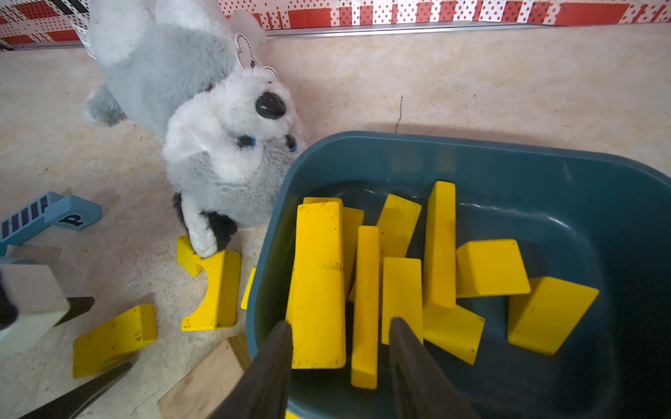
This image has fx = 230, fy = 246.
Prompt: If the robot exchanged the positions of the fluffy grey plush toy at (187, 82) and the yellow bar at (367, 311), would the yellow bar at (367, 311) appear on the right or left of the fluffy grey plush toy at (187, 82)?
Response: left

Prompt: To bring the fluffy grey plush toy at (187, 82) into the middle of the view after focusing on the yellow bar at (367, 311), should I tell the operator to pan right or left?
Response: left

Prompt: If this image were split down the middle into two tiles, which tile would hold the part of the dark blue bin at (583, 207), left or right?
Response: right

